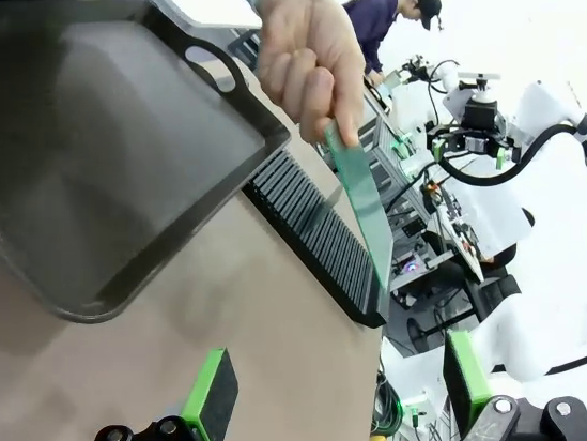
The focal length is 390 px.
(1) Guess how far the spot at <468, 259> is from the lens. No need to be exact. Don't use digits.
Solution: Two hundred fifty-one centimetres
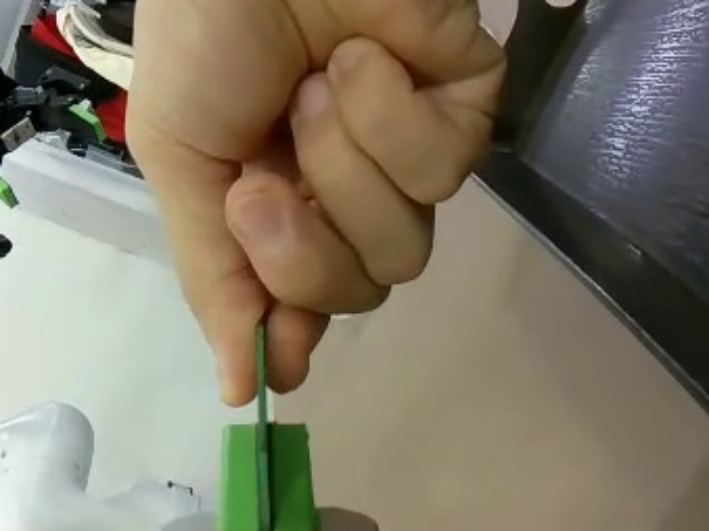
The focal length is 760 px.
(2) Guess how far the spot at <295, 337> is from the lens. No need to be exact. Don't use digits.
Solution: Twenty centimetres
